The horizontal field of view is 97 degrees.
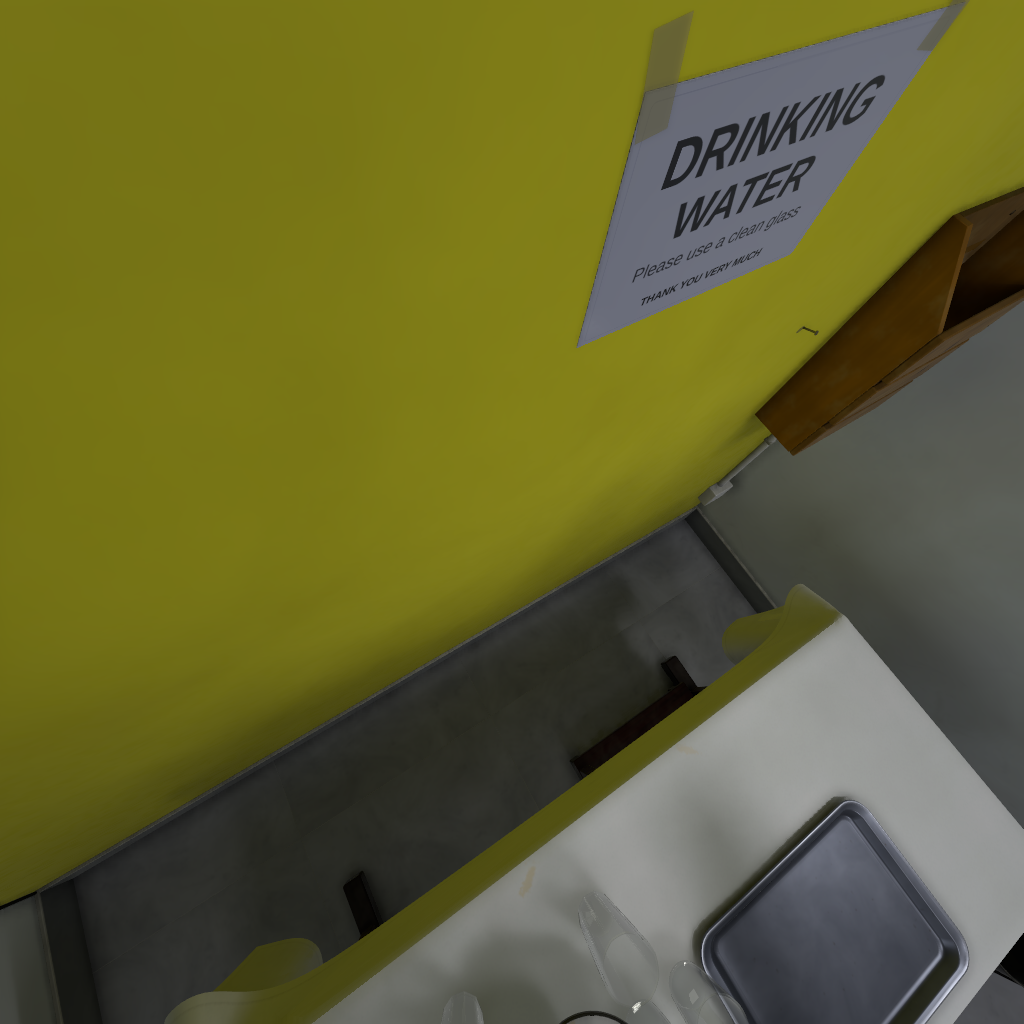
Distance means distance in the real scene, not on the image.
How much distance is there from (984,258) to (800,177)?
0.650m

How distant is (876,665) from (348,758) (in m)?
1.329

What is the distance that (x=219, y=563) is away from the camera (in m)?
0.318

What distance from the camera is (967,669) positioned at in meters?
1.065

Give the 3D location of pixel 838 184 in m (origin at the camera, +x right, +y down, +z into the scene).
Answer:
(0.239, -0.240, 0.329)

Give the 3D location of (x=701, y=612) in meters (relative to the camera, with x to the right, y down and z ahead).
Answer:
(0.678, 0.359, 1.605)

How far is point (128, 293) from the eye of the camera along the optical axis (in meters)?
0.152

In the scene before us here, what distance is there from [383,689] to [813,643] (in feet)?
3.562

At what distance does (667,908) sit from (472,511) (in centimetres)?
63.8

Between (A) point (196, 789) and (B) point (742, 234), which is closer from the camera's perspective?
(B) point (742, 234)

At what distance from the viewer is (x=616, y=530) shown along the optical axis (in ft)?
3.773

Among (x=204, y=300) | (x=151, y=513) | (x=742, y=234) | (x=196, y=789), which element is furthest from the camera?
(x=196, y=789)

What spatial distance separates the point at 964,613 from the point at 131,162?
147.5 centimetres

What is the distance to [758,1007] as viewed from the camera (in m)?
0.602

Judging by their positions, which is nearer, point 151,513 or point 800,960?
point 151,513

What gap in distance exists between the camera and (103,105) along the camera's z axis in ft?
0.377

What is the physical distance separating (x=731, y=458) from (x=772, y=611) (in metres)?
0.393

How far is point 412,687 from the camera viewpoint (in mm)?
1419

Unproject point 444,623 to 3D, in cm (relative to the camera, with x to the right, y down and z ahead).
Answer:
(-14.6, 24.1, 97.0)

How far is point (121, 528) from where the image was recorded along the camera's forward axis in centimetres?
24.1

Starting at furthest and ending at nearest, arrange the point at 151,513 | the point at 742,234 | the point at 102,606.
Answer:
1. the point at 742,234
2. the point at 102,606
3. the point at 151,513

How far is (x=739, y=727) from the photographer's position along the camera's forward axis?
2.433 feet

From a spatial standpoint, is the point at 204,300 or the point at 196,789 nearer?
the point at 204,300
